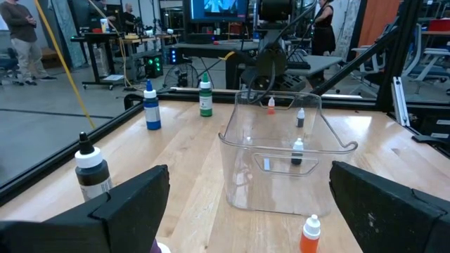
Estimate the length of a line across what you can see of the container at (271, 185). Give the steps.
Physical size: about 14.6 cm
Edges: (221, 145), (349, 158)
Apparent size = sqrt((349 - 221)^2 + (158 - 145)^2) = 129 px
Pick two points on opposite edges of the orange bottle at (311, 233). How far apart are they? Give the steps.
Physical size: about 1.7 cm
Edges: (302, 232), (319, 235)
Apparent size = sqrt((319 - 302)^2 + (235 - 232)^2) = 17 px
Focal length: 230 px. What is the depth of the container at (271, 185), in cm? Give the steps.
Depth = focal length * physical size / apparent size = 230 * 14.6 / 129 = 26.0 cm
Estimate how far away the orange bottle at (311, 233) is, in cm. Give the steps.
Depth = focal length * physical size / apparent size = 230 * 1.7 / 17 = 23.0 cm
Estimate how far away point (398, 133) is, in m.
0.53
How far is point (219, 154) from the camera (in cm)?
44.4
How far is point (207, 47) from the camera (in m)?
1.11
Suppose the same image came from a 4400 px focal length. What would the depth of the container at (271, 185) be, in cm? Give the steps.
Depth = focal length * physical size / apparent size = 4400 * 14.6 / 129 = 498.0 cm
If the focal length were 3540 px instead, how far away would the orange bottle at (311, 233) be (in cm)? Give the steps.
Depth = focal length * physical size / apparent size = 3540 * 1.7 / 17 = 354.0 cm
